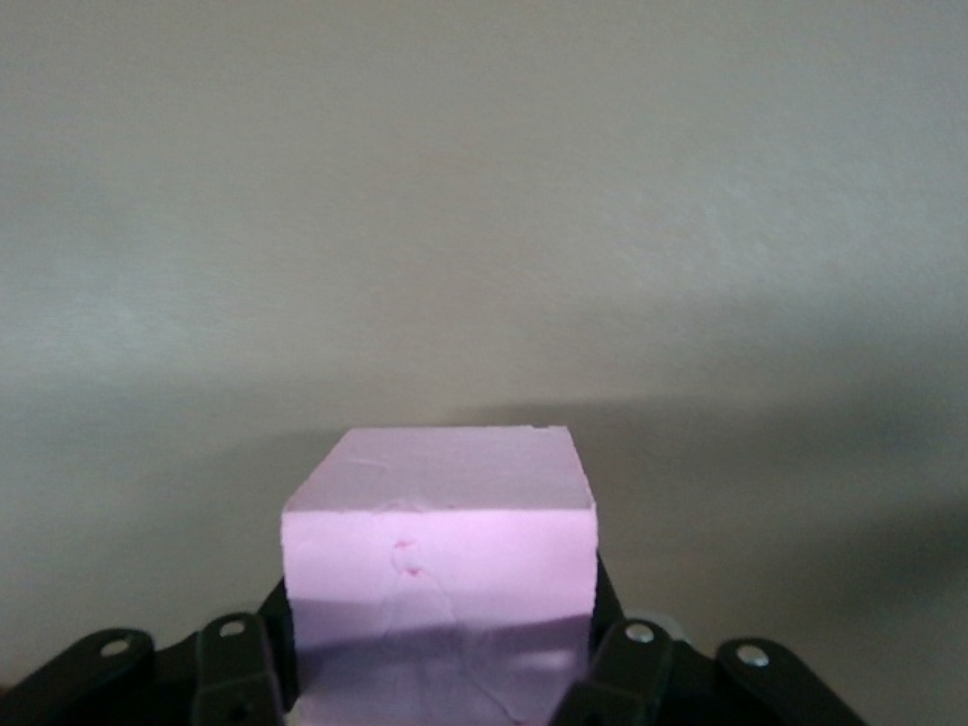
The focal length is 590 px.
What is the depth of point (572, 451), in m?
0.15
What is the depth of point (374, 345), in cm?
23.2
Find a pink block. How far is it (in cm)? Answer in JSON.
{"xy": [439, 545], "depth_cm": 11.5}
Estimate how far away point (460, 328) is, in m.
0.23
